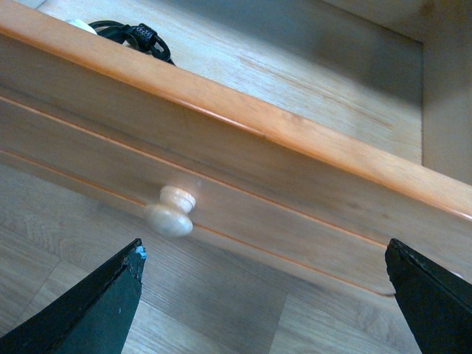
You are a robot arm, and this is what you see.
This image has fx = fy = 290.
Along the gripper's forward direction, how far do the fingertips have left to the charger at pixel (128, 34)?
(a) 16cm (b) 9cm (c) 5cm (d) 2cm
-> a
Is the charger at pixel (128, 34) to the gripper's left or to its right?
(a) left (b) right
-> a
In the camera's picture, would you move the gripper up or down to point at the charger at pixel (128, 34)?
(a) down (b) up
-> b
